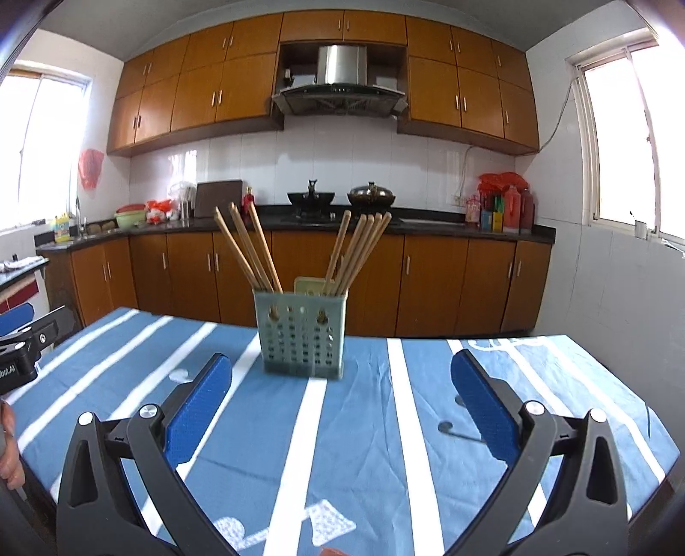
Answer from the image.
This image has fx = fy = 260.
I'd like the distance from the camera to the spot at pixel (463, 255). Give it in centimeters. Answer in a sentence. The spot at pixel (463, 255) appears at a camera distance of 151.9cm.
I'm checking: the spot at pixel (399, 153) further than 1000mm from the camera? Yes
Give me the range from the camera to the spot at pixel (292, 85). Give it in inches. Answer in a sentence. The spot at pixel (292, 85) sits 67.3in from the camera.
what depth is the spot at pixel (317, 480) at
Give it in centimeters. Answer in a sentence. From the viewpoint of this photo, the spot at pixel (317, 480) is 22.0cm away.
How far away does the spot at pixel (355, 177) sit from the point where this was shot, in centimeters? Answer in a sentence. The spot at pixel (355, 177) appears at a camera distance of 194.1cm.
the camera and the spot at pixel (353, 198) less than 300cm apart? Yes
